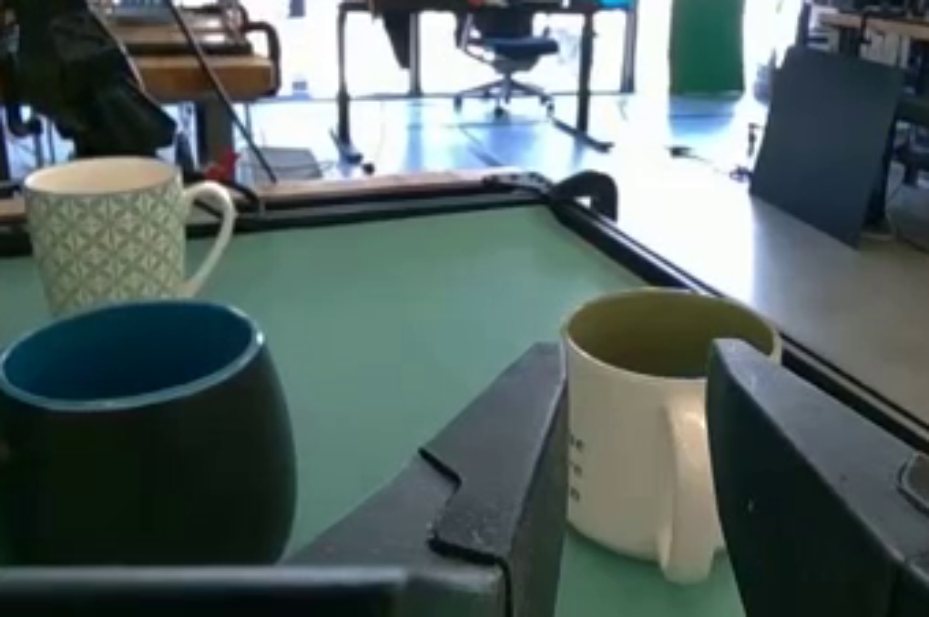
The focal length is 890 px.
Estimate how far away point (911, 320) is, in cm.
254.1
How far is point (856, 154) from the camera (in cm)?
317.8
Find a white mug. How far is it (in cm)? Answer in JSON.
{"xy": [640, 334], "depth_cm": 41.3}
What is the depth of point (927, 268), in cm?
294.8
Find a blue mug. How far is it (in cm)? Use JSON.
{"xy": [129, 460], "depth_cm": 25.3}
